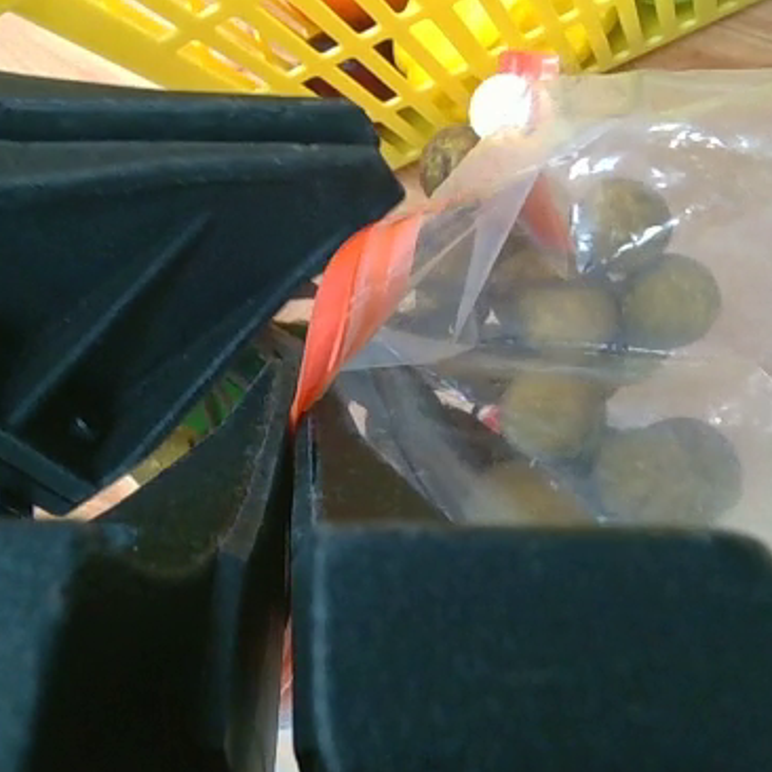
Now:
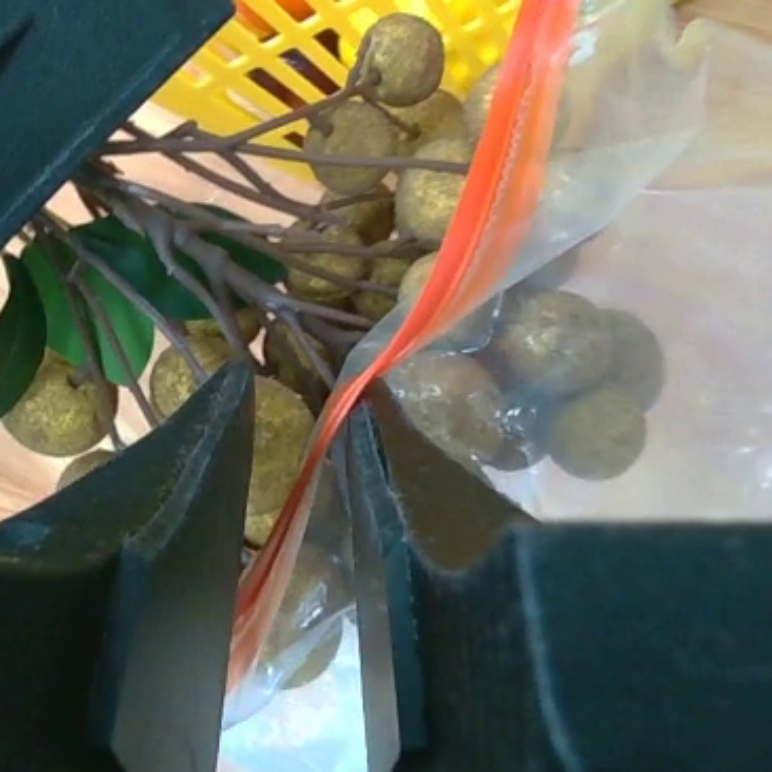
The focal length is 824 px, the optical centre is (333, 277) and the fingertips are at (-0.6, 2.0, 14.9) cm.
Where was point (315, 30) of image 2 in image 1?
[374, 41]
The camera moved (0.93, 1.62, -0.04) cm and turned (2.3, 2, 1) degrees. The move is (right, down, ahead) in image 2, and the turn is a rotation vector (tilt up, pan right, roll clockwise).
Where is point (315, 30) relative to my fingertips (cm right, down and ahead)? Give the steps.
Match in image 1: (374, 41)
Lens distortion: small
With the camera's turn undone = (374, 41) rotated by (-2.3, -2, -1) degrees = (341, 76)
Parallax in y = 76 - 30 = 46 px
Pixels from centre = 76 - 277 = -201 px
Depth = (focal length * move down - pixels from centre * move ahead) / parallax = (824 * 1.62 - (-201) * (-0.04)) / 46 = (1334.88 - 8.04) / 46 = 1326.84 / 46 = 28.8 cm
Right of the camera = (x - centre x) * depth / focal length = (315 - 333) * 28.8 / 824 = -0.6 cm
Down from the camera = (y - centre y) * depth / focal length = (30 - 277) * 28.8 / 824 = -8.6 cm
Offset = (right, down, depth) - fingertips = (-0.6, -8.6, 28.8) - (-0.6, 2.0, 14.9) = (0.0, -10.6, 13.9) cm
Between the fingers? no
